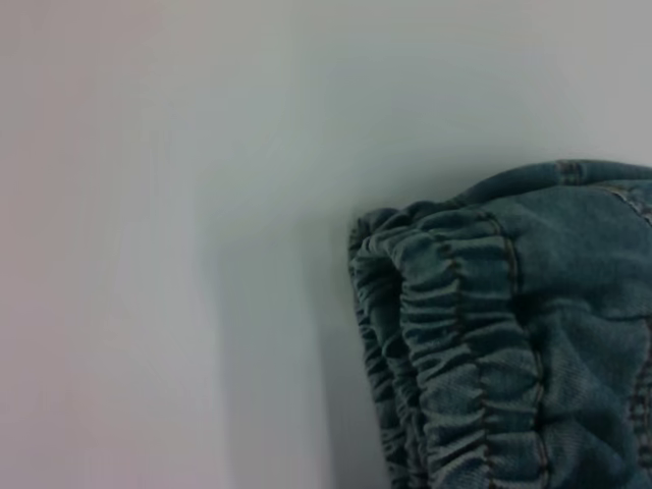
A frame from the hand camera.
I'd like to know the distance between the surface at (x=604, y=106) and the surface at (x=219, y=287). Report lengths in mm. Answer in JSON.

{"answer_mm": 223}

I want to know how far the surface at (x=326, y=201) is from the camera. Report lengths in mm. Answer in JSON.

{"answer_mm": 230}

Give me the range from the camera to the surface at (x=604, y=106). Report lengths in mm. Answer in JSON.

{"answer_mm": 313}

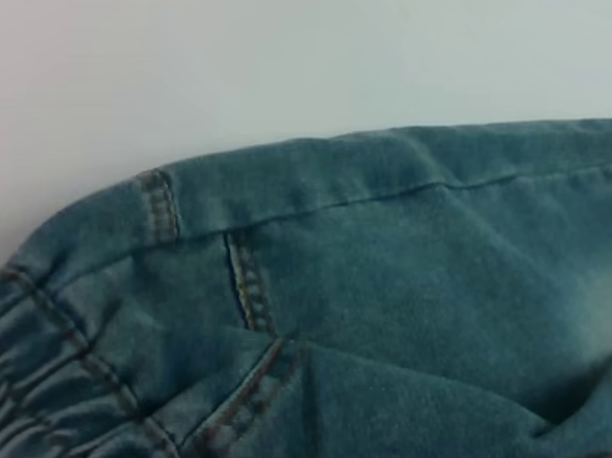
I'd like to know the distance between the surface at (x=497, y=262) and the surface at (x=350, y=323). Report lengths in mm. Answer in JSON.

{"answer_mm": 90}

I want to know how far the surface at (x=286, y=374) is from the camera. Report lengths in mm. Answer in JSON.

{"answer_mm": 248}

Give me the range from the camera to the surface at (x=565, y=190). Report lengths in mm. Answer in JSON.

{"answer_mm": 432}

